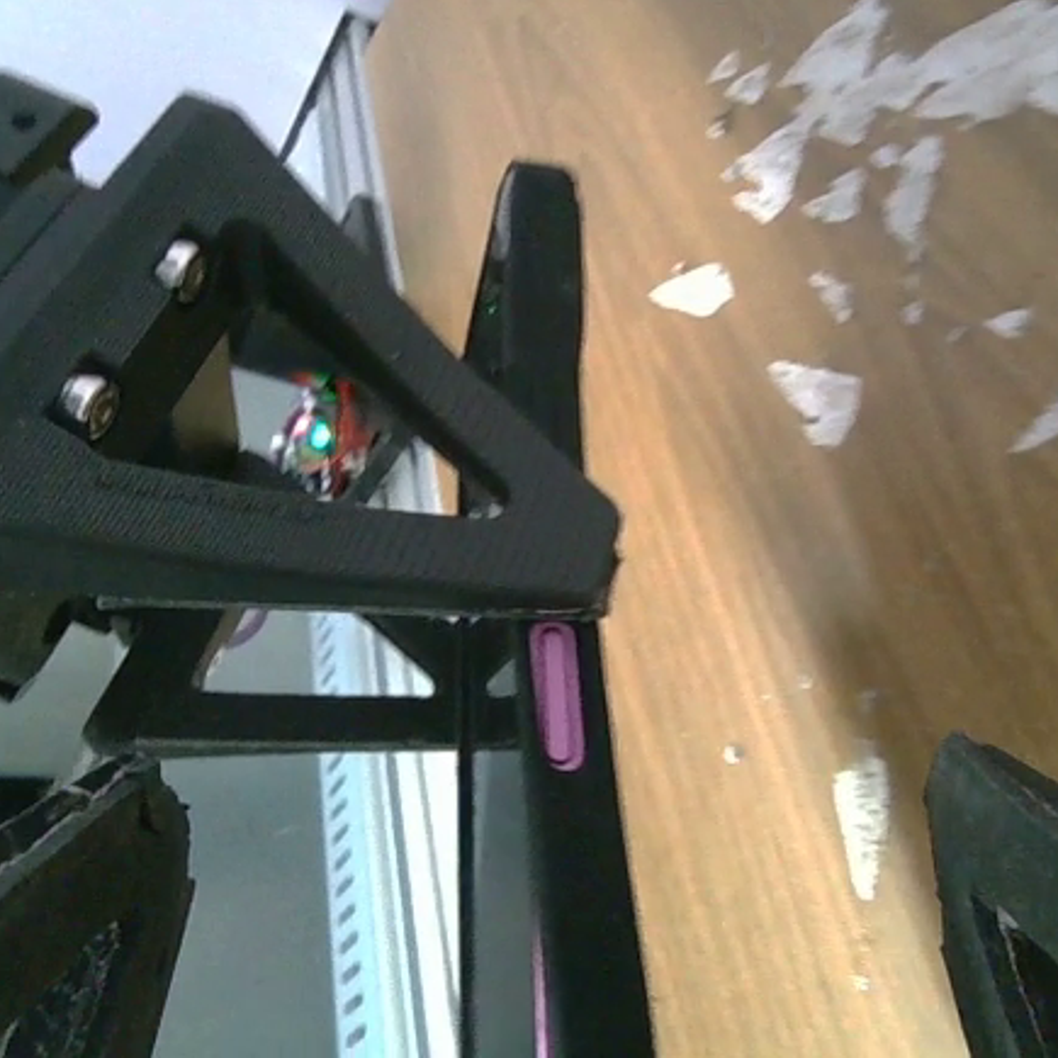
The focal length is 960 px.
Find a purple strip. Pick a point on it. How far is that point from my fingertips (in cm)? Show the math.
Where the fingertips would meet: at (558, 805), depth ≈ 9.6 cm
Purple strip: at (553, 643), depth ≈ 12.5 cm
Ahead = object depth - fingertip depth = 12.5 - 9.6 = 2.9 cm
Right of the fingertips ≈ -0.1 cm
Down from the fingertips ≈ -1.1 cm
Straight-line distance = sqrt(ahead^2 + right^2 + down^2) = sqrt(2.9^2 + (-0.1)^2 + (-1.1)^2) = 3.1 cm
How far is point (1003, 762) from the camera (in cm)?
8.5
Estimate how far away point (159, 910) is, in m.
0.088
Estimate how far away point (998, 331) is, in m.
0.196
